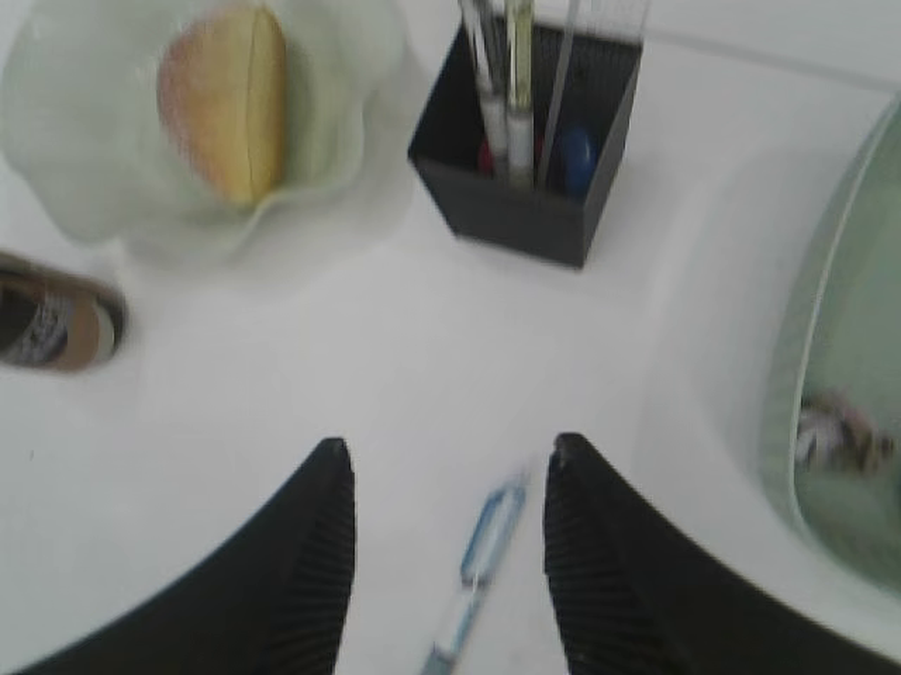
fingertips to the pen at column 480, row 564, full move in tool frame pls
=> right 1.8 centimetres, down 17.1 centimetres, forward 14.7 centimetres
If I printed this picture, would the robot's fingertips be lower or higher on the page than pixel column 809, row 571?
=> higher
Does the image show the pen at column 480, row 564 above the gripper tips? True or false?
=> false
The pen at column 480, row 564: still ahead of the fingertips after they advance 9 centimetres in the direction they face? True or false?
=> true
